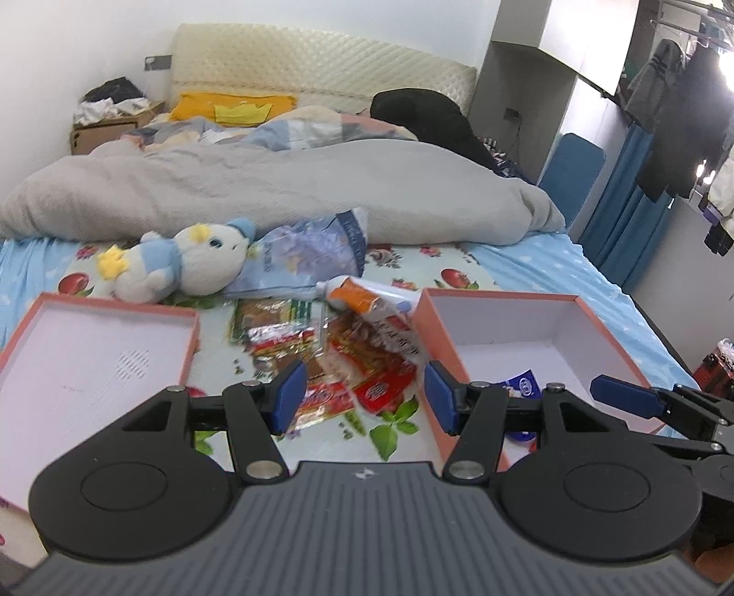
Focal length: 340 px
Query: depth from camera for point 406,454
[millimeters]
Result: That's 386 mm.
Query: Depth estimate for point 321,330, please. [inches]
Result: Estimated at 20.2 in.
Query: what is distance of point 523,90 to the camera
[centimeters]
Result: Looks like 187.0 cm.
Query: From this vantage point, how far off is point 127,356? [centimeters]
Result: 39.0 cm, roughly.
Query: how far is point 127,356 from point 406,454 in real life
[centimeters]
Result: Roughly 39.8 cm in a straight line.
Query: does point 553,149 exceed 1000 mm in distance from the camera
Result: Yes.
